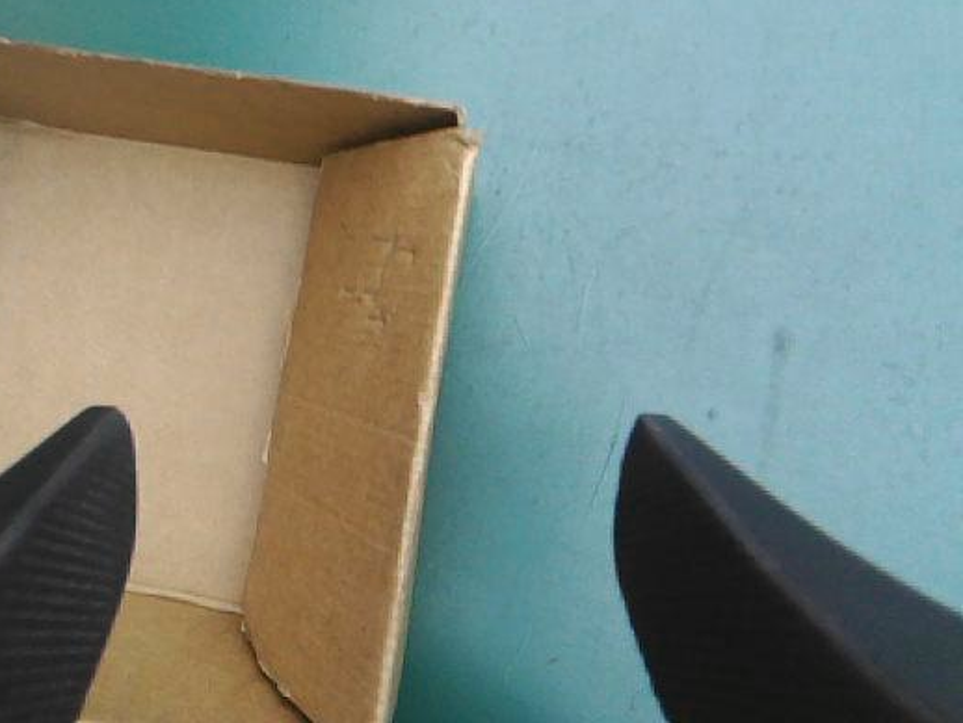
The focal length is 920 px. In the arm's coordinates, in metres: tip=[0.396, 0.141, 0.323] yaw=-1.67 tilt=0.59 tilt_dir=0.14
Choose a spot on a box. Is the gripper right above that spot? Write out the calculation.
Box: pixel (212, 253)
Where the gripper would land: (456, 445)
Error right in the image ≈ -0.098 m
Error up in the image ≈ 0.073 m
Image right, in the arm's axes = (cos(yaw), sin(yaw)) = (cos(-1.67), sin(-1.67)) = (-0.099, -0.995)
Image up, in the arm's axes = (-sin(yaw), cos(yaw)) = (0.995, -0.099)
Move = error right × image right + error up × image up = -0.098 × (-0.099, -0.995) + 0.073 × (0.995, -0.099) = (0.082, 0.090) m
New position = tip + move = (0.396, 0.141) + (0.082, 0.090) = (0.478, 0.231) m
Length of the move = √(0.082² + 0.090²) = 0.122 m
Lined up (within 0.02 m)? 0.122 ≥ 0.02, so no
